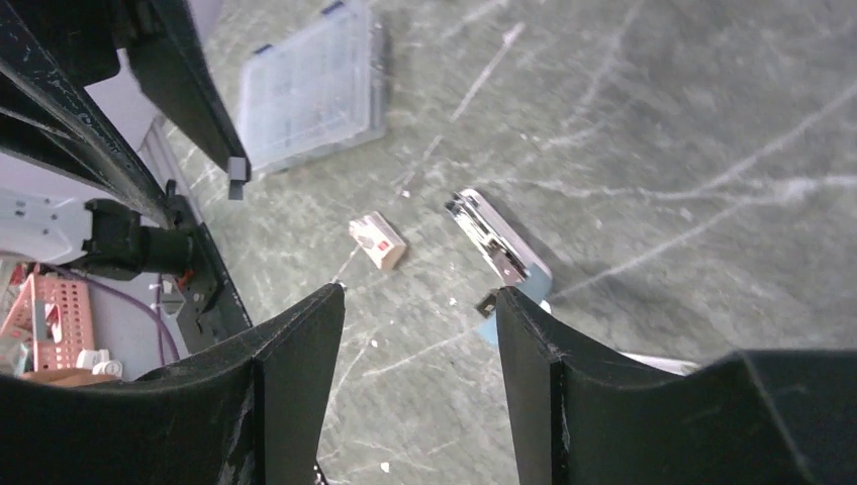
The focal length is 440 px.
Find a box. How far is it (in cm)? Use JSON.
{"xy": [370, 229], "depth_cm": 40.4}
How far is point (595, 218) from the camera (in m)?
0.309
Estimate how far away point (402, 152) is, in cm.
42.1
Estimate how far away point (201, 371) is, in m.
0.076
